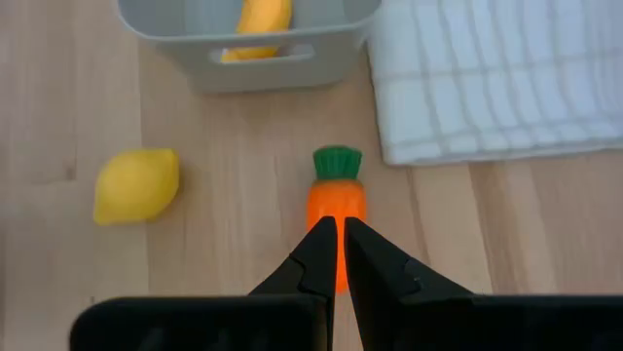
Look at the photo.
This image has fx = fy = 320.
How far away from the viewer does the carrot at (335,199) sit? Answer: 0.189 m
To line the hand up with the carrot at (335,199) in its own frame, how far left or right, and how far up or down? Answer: right: 0.002 m and down: 0.021 m
